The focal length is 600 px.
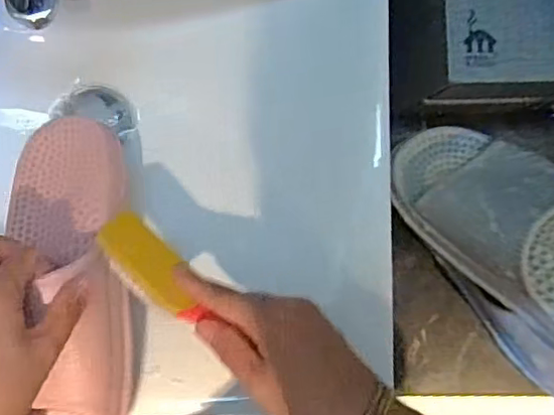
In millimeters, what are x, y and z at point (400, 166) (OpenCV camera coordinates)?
(98, -35, 517)

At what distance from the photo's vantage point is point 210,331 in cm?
34.6

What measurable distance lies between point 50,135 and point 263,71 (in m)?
0.173

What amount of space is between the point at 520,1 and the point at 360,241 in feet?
0.670

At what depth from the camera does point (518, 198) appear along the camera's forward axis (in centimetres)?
44.8

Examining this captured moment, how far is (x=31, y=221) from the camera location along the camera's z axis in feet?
1.381

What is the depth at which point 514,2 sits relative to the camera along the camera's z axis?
0.444m

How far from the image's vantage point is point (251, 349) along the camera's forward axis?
0.328 metres

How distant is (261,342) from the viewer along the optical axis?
12.91 inches

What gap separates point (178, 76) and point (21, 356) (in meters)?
0.281

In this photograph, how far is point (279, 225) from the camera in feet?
1.510

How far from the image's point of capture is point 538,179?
18.05 inches

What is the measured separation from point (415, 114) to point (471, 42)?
5.29 inches

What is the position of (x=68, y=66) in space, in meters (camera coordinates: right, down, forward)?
(-0.185, -0.124, 0.497)

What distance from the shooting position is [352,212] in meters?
0.439

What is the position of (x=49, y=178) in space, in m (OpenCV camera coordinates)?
(-0.173, -0.022, 0.428)

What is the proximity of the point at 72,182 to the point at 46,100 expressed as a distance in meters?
0.124

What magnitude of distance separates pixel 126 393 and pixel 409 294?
28.9 centimetres
